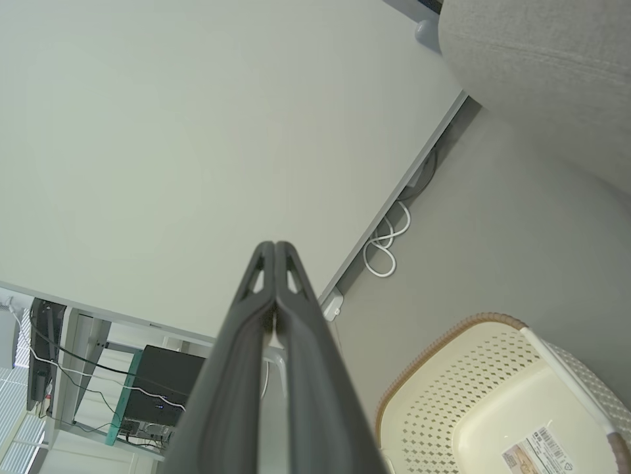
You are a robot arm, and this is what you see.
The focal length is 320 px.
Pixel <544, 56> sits 9.4 in from the camera.
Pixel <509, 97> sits 12.3 in from the camera.
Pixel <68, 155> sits 24.2 in from the camera.
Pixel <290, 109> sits 25.9 in from the camera.
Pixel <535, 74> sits 9.9 in from the camera.
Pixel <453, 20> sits 13.8 in from the camera.
